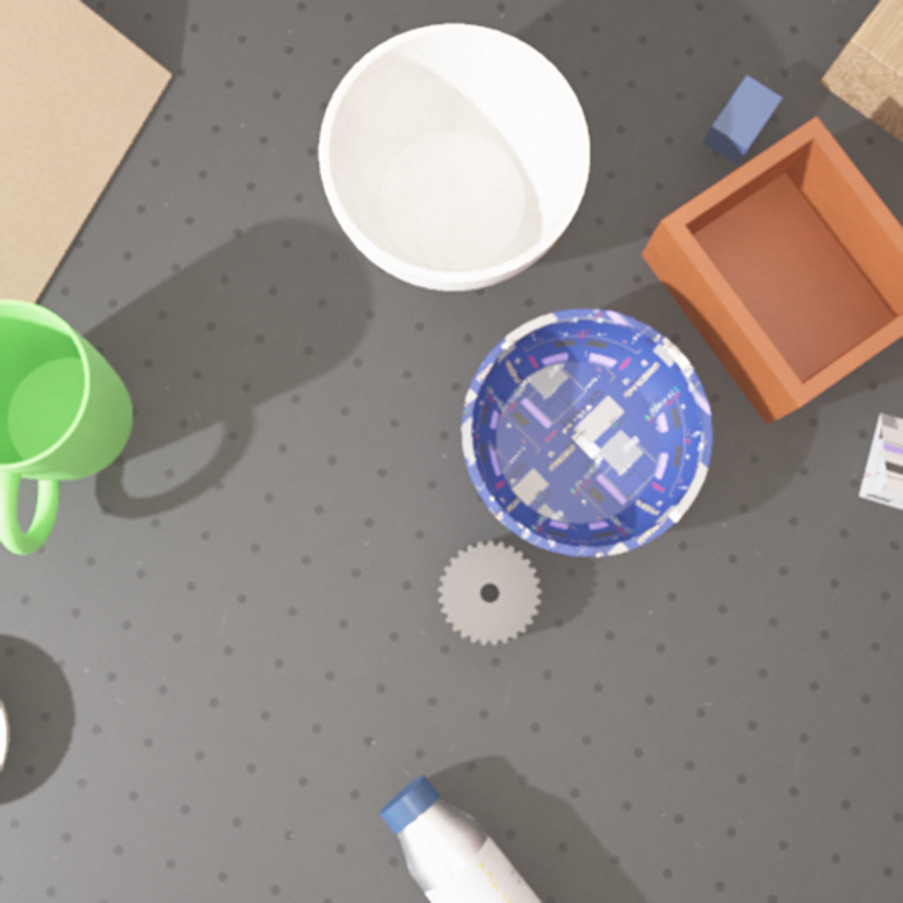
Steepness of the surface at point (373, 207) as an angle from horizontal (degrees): 57 degrees
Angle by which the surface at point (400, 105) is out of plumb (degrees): 25 degrees
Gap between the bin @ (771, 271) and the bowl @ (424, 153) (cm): 4.6 cm
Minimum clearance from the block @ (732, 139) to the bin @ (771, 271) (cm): 1.2 cm
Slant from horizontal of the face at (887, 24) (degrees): 0 degrees
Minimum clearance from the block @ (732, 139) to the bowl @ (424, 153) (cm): 8.9 cm
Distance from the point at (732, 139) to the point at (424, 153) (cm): 17.5 cm
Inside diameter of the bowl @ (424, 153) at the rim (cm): 13.0 cm
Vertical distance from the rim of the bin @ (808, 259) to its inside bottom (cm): 4.8 cm
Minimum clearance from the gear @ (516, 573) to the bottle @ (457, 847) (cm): 7.3 cm
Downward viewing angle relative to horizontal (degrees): 82 degrees
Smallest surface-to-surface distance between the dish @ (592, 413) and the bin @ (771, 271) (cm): 2.8 cm
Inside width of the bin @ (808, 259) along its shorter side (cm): 8.6 cm
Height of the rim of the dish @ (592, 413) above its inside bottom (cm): 3.9 cm
